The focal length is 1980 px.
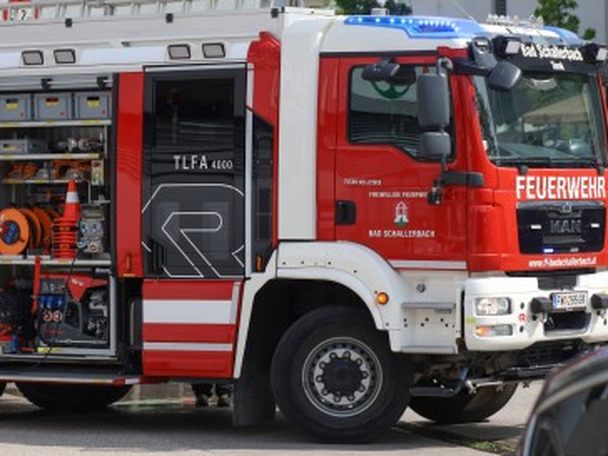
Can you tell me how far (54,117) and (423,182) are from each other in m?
3.17

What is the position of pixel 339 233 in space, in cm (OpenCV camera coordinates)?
(25, 3, 1367)

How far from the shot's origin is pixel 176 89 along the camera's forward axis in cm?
1429

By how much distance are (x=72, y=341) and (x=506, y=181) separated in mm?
3628

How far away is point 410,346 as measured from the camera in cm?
1342

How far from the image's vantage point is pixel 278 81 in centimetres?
1387

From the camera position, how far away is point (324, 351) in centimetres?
1383

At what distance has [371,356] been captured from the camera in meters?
13.7

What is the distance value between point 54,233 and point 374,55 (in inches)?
118

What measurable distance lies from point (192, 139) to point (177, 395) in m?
4.37

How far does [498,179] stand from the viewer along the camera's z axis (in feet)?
44.1

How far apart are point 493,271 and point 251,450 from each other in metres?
2.08

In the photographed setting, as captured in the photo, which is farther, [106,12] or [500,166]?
[106,12]

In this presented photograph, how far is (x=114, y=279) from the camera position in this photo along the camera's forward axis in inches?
575

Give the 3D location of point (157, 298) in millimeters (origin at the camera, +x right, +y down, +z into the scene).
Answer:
(-1063, 510, 14356)

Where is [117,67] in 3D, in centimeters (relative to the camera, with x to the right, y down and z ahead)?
(-137, -118, 1455)

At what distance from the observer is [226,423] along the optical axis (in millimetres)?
15557

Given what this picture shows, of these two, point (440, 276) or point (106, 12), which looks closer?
point (440, 276)

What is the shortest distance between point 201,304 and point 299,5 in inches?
99.6

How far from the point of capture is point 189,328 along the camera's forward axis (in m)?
14.2
